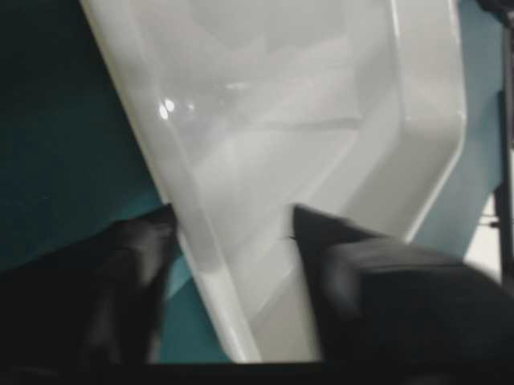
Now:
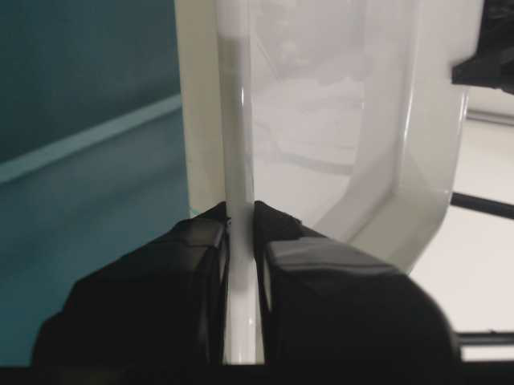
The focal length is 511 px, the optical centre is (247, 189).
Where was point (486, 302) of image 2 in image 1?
out of view
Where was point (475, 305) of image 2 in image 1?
out of view
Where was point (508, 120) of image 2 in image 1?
out of view
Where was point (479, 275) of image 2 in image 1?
out of view
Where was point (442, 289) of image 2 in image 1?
out of view
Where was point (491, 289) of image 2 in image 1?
out of view
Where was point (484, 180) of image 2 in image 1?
out of view
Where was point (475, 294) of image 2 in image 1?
out of view
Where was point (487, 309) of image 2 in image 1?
out of view
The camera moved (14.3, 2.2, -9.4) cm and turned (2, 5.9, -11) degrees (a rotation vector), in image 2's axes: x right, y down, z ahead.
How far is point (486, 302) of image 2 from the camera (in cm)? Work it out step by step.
Match in image 1: out of view, so can't triangulate
Depth ≈ 132.9 cm
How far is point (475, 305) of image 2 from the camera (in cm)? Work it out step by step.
Match in image 1: out of view, so can't triangulate
Depth ≈ 134.9 cm
